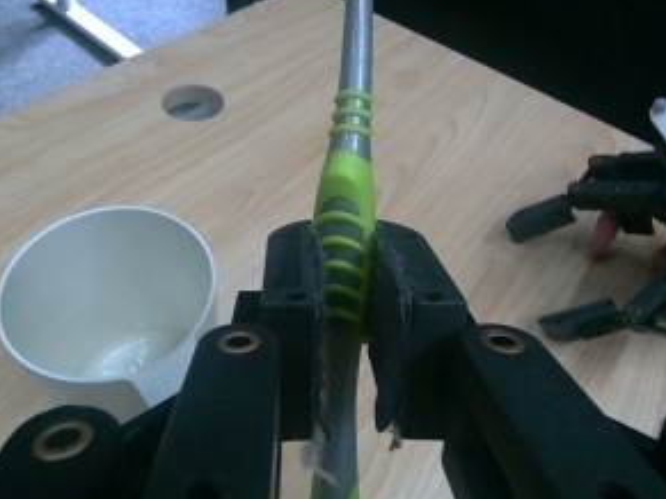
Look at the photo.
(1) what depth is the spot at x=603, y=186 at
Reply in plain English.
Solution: The distance from the camera to the spot at x=603, y=186 is 0.315 m.
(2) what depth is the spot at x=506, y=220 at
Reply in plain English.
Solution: The distance from the camera to the spot at x=506, y=220 is 0.364 m.
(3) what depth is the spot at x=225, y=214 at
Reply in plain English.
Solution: The distance from the camera to the spot at x=225, y=214 is 0.324 m.
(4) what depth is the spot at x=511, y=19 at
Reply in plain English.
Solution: The distance from the camera to the spot at x=511, y=19 is 1.230 m.
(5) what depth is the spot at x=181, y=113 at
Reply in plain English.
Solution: The distance from the camera to the spot at x=181, y=113 is 0.389 m.
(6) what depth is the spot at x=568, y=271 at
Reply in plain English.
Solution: The distance from the camera to the spot at x=568, y=271 is 0.342 m.
